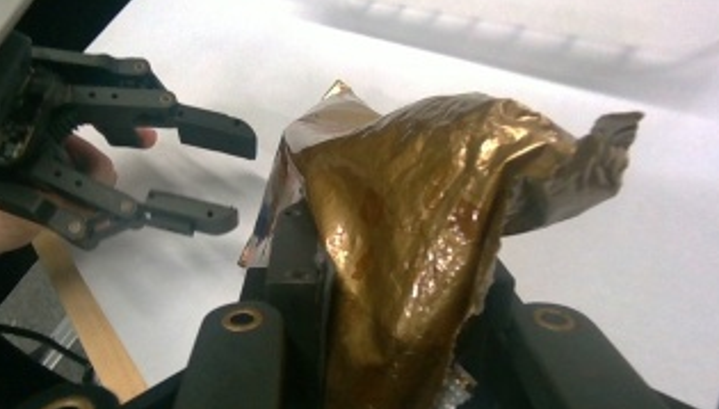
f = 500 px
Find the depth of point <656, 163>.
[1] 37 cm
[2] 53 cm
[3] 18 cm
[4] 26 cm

3

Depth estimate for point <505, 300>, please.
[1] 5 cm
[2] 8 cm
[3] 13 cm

2

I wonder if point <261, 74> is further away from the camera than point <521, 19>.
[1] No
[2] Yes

2

